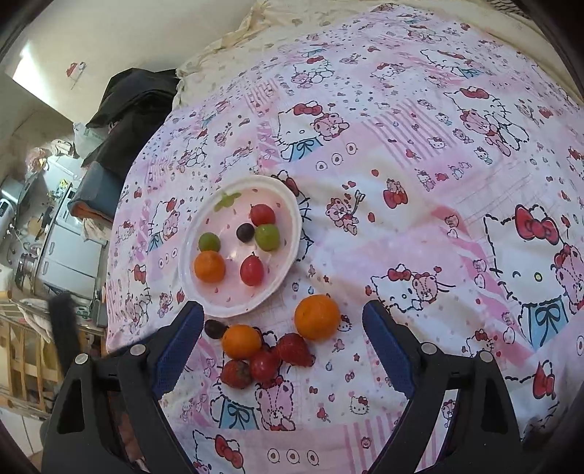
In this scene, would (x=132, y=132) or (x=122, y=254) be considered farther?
(x=132, y=132)

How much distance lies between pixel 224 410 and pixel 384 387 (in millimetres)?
171

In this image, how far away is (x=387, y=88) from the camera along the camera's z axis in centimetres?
25.2

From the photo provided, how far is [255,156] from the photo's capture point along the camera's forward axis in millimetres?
343

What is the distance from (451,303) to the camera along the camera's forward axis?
136mm

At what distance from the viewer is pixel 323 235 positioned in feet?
0.794

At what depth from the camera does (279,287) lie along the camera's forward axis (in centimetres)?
24.7

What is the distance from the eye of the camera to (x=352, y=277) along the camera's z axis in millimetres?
198

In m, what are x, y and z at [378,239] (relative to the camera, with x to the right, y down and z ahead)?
(0.094, -0.003, 0.208)

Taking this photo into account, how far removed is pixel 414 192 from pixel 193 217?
31.0cm

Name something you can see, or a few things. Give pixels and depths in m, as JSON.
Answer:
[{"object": "white plate", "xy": [186, 269], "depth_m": 0.312}, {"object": "red fruit", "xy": [263, 364], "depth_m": 0.196}, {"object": "pink cartoon-cat bedsheet", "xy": [419, 218], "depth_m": 0.188}, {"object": "dark grape", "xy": [214, 328], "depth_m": 0.251}]

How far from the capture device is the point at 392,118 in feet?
0.746

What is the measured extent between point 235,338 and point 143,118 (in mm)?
1095

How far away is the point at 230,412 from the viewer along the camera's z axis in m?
0.190

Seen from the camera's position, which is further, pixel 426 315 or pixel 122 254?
pixel 122 254

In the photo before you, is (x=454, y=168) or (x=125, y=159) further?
(x=125, y=159)

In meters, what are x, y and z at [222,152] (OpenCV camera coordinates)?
(-0.122, -0.180, 0.413)

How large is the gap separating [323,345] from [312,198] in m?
0.165
